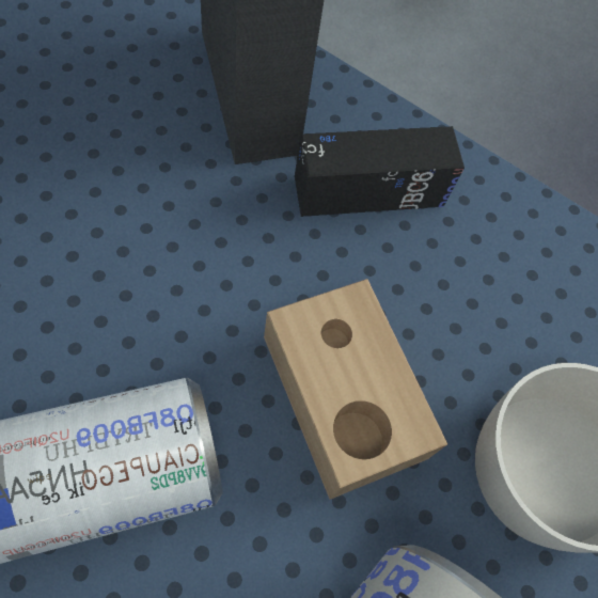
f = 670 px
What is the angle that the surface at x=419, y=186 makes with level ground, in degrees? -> 90°
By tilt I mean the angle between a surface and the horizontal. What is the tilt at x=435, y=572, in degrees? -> 44°
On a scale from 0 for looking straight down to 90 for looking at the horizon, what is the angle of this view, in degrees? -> 25°
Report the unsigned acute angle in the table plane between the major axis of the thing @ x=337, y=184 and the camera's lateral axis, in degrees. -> 8°
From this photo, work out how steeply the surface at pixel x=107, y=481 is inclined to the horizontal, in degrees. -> 27°
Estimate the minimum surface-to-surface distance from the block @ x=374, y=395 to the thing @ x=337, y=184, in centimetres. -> 5.4 centimeters
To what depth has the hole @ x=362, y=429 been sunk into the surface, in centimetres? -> 1.9 centimeters
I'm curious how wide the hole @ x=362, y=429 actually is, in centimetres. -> 2.5 centimeters
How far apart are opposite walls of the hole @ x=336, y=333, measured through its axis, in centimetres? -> 1.4 centimeters
